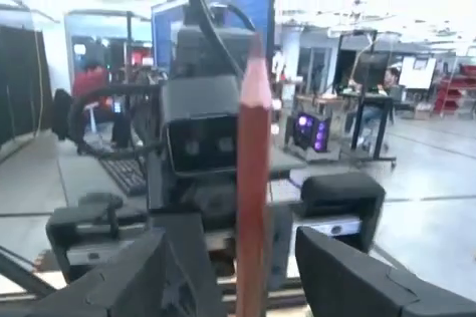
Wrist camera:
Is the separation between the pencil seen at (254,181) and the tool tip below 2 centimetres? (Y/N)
N
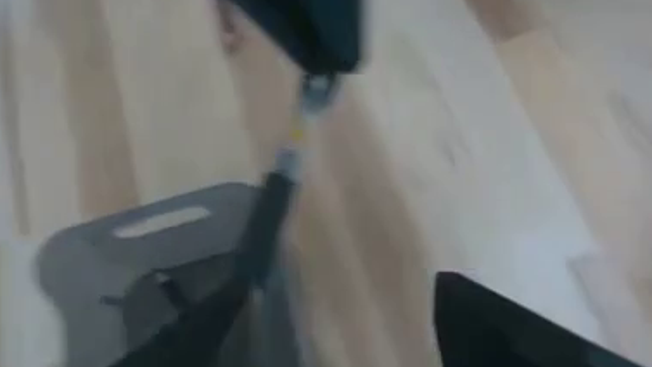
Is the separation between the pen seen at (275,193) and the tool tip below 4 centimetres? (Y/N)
N
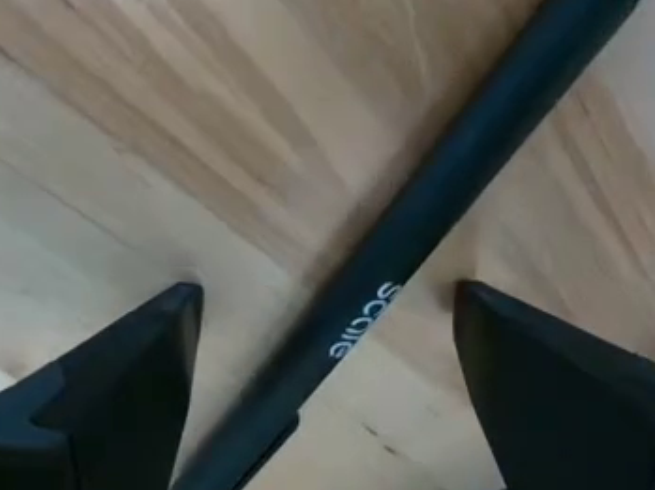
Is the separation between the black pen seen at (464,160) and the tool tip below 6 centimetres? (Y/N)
Y
